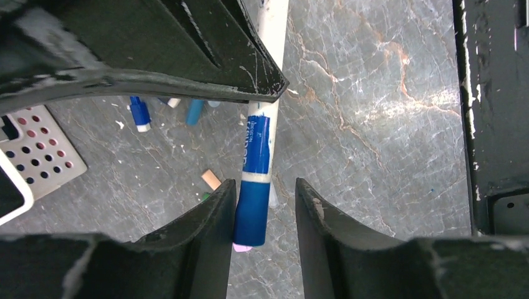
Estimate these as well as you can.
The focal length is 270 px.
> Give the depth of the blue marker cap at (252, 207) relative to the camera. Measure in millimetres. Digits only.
128
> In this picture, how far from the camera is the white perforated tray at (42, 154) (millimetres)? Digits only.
279
